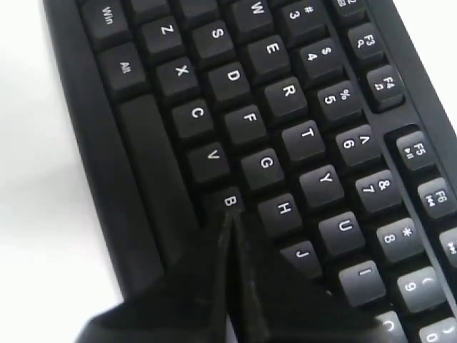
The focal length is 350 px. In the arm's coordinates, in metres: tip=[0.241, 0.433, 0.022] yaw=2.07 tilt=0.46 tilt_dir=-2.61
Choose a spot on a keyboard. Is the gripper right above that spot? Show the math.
Keyboard: pixel (294, 112)
Going straight down, the gripper lands at: (231, 249)
Offset right in the image ≈ 0.025 m
Offset up in the image ≈ 0.054 m
Image right, in the arm's axes = (cos(yaw), sin(yaw)) = (cos(2.07), sin(2.07)) = (-0.479, 0.878)
Image up, in the arm's axes = (-sin(yaw), cos(yaw)) = (-0.878, -0.479)
Move = offset right × image right + offset up × image up = 0.025 × (-0.479, 0.878) + 0.054 × (-0.878, -0.479) = (-0.059, -0.004) m
Goal = tip + move = (0.241, 0.433) + (-0.059, -0.004) = (0.182, 0.429) m
Distance to move = √((-0.059)² + (-0.004)²) = 0.059 m
Lined up (within 0.02 m)? 0.059 ≥ 0.02, so no
